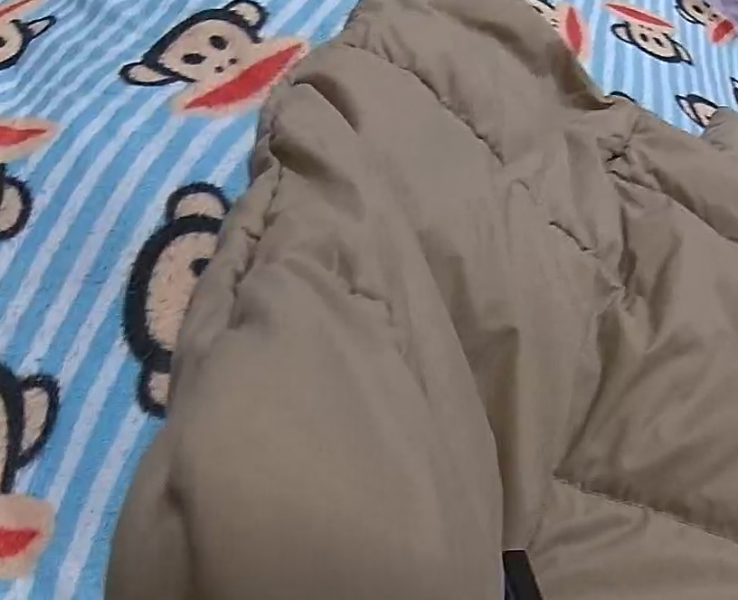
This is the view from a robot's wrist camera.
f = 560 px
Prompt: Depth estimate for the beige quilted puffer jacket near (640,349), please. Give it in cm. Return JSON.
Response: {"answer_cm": 13.8}

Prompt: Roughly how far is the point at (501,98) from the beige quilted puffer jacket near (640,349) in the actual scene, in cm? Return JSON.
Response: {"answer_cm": 8.6}

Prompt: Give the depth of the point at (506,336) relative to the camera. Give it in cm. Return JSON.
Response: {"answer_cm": 12.3}

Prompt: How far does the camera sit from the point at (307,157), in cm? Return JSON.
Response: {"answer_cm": 11.7}

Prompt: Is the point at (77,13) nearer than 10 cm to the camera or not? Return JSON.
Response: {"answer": false}

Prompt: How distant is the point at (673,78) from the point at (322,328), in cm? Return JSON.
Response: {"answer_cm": 38.9}

